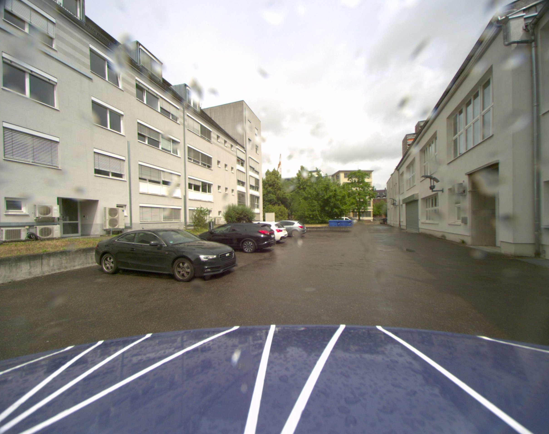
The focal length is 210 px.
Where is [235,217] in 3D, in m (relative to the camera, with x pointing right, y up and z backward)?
(-3.86, -0.06, -20.20)

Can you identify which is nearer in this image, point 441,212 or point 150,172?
point 441,212

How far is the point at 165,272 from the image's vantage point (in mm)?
5298

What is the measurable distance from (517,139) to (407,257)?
5.26 meters

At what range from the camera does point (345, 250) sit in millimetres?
10237

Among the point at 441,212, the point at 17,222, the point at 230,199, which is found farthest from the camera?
the point at 230,199

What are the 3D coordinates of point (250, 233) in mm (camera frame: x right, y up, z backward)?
(-1162, -811, -9935)

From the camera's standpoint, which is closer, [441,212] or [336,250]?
[336,250]

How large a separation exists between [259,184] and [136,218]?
25.2 meters

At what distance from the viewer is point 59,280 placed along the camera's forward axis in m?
6.02

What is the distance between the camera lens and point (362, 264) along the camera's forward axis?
7078mm

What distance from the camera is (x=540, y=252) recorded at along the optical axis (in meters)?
6.82

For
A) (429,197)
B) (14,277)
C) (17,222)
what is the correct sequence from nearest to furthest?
1. (14,277)
2. (17,222)
3. (429,197)

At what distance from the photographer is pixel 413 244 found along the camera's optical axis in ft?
37.5

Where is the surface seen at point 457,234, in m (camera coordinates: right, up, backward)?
(10.14, -0.98, -11.45)

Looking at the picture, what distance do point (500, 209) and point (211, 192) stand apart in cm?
2257

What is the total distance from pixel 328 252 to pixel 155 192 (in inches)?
561

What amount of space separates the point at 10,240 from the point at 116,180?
607 centimetres

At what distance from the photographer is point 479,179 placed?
979cm

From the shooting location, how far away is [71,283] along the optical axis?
5709 mm

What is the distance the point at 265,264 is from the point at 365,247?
236 inches

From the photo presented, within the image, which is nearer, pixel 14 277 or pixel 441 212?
pixel 14 277

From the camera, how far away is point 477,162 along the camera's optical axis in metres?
9.30
